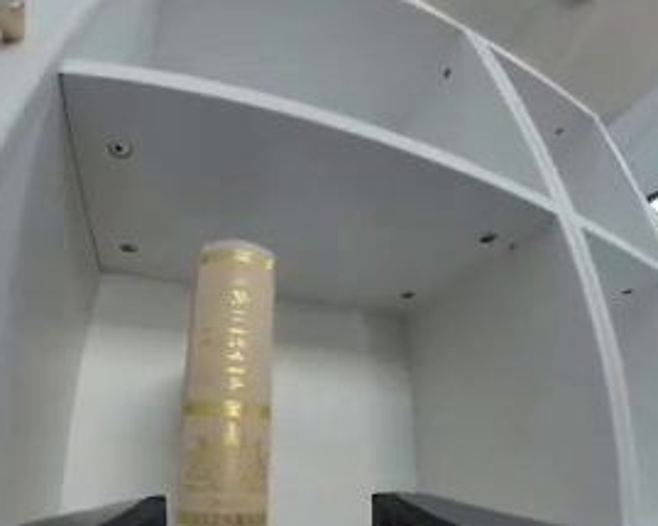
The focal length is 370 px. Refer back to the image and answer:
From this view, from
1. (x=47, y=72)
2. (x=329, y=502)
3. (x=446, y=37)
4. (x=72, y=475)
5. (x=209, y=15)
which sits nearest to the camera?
(x=47, y=72)

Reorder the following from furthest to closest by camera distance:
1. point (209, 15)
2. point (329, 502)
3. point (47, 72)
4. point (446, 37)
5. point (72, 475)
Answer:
point (446, 37) → point (209, 15) → point (329, 502) → point (72, 475) → point (47, 72)

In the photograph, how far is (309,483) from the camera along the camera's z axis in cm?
33.6

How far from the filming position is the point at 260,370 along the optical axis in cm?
16.2

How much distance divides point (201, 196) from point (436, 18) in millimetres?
400

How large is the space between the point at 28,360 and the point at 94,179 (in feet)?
0.457

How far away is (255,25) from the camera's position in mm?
438

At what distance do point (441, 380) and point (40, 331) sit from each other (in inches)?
15.28

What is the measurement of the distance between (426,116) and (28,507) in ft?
2.021

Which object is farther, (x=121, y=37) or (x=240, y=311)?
(x=121, y=37)

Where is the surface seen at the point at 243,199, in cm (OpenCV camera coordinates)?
(-6.4, -5.0, 27.7)

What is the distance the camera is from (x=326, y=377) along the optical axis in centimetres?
40.2

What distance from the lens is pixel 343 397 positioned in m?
0.399

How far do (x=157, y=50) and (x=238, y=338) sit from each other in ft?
1.514

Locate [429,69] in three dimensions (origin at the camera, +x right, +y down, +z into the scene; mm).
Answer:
(145, -274, 510)

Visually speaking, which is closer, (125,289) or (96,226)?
(96,226)

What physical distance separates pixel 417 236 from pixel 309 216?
9.9cm

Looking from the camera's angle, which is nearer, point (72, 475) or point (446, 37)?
point (72, 475)

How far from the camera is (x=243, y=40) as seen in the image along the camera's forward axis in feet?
1.481

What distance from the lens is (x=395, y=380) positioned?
1.441ft

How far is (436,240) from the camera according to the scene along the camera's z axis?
34.0 cm

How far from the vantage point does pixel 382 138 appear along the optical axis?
9.49 inches

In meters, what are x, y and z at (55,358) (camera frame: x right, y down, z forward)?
(-0.202, 0.066, 0.220)
